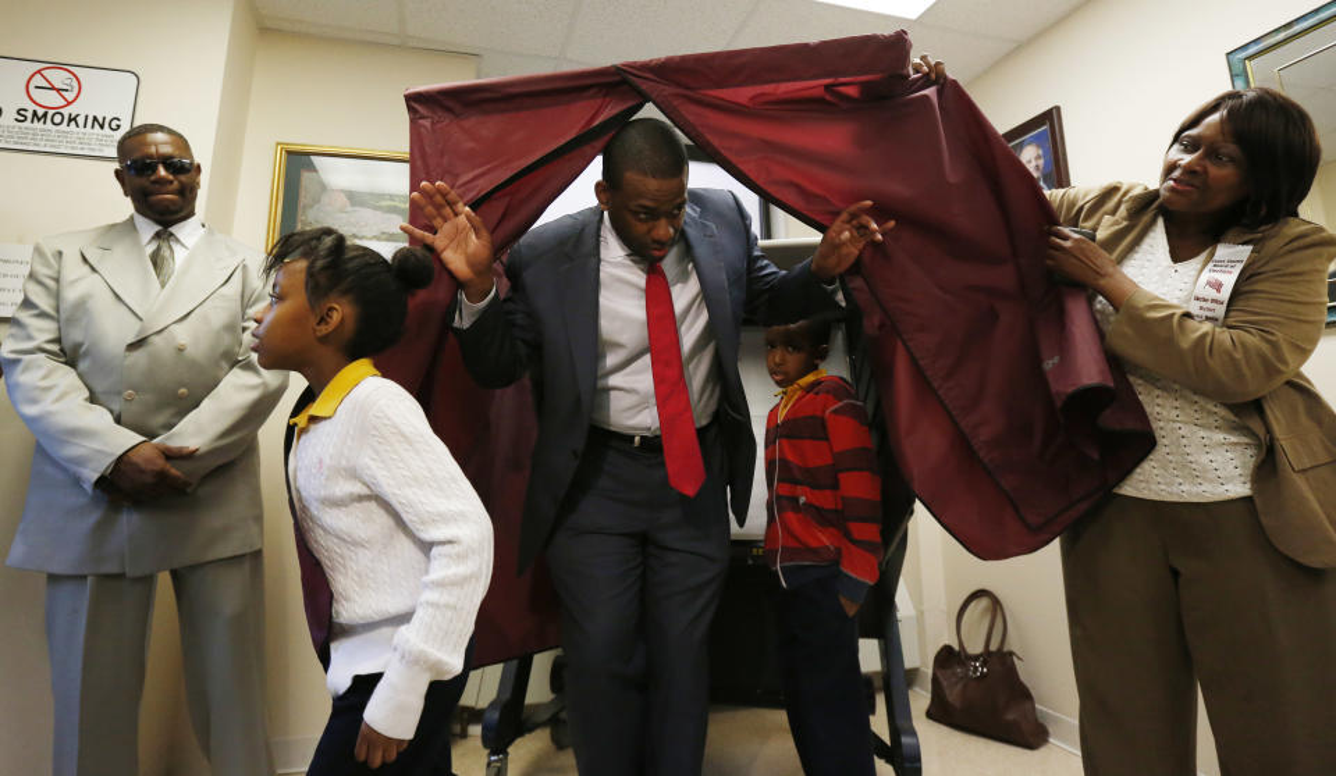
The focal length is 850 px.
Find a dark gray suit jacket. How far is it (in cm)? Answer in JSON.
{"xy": [572, 337], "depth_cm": 162.6}
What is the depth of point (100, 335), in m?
2.027
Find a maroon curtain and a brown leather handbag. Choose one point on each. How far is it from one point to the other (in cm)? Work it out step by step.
Maroon curtain: pixel (917, 294), depth ≈ 165.8 cm
Brown leather handbag: pixel (984, 686), depth ≈ 283.0 cm
Difference in the image plane ≈ 131.3 cm
Depth difference = 283.0 - 165.8 = 117.2 cm
Total distance = √(difference in the image plane² + depth difference²) = √(131.3² + 117.2²) = 176.0 cm
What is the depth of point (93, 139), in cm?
249.1
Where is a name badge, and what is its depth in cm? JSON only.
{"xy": [1218, 283], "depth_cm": 154.7}
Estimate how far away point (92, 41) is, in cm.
255.1
